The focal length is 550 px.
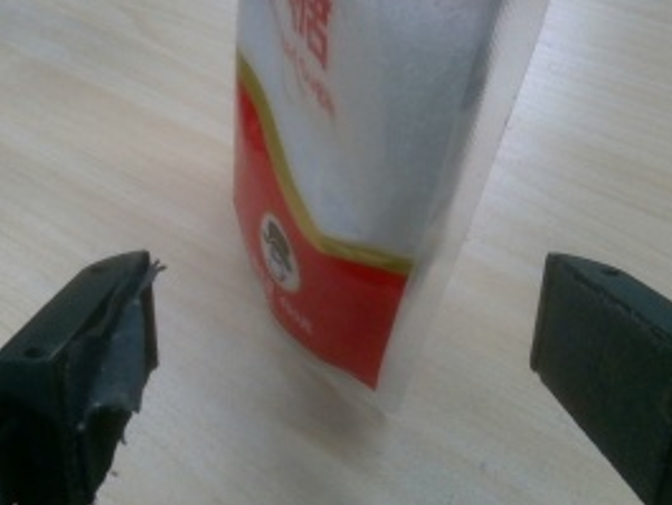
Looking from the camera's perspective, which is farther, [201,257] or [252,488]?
[201,257]

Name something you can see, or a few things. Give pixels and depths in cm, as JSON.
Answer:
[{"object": "pouch", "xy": [366, 133], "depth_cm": 10.0}]

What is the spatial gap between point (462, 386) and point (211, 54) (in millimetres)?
212

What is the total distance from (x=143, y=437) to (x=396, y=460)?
0.231 feet

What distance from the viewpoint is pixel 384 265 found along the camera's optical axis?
0.117 m

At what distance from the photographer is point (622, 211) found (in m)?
0.235

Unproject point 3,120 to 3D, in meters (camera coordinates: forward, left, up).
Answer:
(0.233, 0.148, 0.059)

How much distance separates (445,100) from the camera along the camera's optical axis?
8.8 centimetres

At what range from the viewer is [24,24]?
0.955ft

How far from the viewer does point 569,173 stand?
0.248 metres

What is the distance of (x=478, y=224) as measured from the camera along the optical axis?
221 millimetres

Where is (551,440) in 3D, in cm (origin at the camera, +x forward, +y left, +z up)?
(16.4, -6.2, -5.4)

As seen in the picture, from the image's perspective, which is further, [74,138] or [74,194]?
[74,138]

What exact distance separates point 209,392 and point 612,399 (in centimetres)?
11.2

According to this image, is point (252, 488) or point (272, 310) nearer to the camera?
point (252, 488)

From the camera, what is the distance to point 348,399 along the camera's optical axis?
0.541ft

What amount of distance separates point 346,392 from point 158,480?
5.8 centimetres

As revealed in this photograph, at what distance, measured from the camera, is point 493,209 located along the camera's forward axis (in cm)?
22.8
